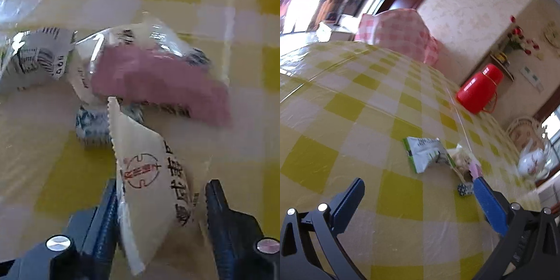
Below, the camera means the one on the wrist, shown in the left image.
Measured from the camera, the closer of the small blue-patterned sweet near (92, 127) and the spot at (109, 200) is the spot at (109, 200).
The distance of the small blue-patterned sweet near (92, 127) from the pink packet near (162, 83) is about 4.6 cm.
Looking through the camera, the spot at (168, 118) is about 17.9 cm away.
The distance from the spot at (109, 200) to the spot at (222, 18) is 20.6 cm.
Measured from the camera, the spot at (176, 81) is 16.6 cm away.
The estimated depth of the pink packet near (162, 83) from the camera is 16.5 cm.
